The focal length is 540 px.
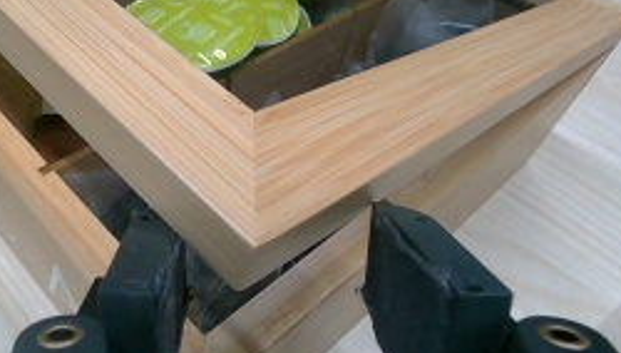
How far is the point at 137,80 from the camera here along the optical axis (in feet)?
0.334

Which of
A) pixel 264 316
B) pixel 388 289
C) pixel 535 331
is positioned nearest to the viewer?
pixel 535 331

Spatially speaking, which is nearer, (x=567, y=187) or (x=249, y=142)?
(x=249, y=142)

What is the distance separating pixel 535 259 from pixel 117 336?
231mm

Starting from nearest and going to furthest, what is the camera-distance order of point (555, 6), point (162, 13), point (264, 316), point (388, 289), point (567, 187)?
point (388, 289), point (264, 316), point (162, 13), point (555, 6), point (567, 187)

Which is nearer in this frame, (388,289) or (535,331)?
(535,331)

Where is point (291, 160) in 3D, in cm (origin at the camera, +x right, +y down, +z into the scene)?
(-0.4, -0.3, 9.6)

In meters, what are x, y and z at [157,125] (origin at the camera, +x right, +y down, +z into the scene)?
(-0.027, -0.009, 0.092)

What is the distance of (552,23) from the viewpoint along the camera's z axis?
21.3 cm

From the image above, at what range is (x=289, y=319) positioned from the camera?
0.431 ft

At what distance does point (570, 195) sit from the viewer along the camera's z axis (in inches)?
11.59

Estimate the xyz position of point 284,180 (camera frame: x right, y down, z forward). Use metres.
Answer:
(-0.005, 0.001, 0.092)

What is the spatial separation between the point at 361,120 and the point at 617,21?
162 millimetres

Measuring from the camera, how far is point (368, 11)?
23.4 cm

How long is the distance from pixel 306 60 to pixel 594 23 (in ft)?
0.353

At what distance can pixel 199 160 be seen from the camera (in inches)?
3.52

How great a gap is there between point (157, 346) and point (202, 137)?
3.8 cm

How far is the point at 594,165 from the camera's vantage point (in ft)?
1.027

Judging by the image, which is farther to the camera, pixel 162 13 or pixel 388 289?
pixel 162 13

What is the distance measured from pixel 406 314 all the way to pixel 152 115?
0.177ft

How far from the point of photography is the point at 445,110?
13.5 centimetres

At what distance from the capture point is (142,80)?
4.03 inches
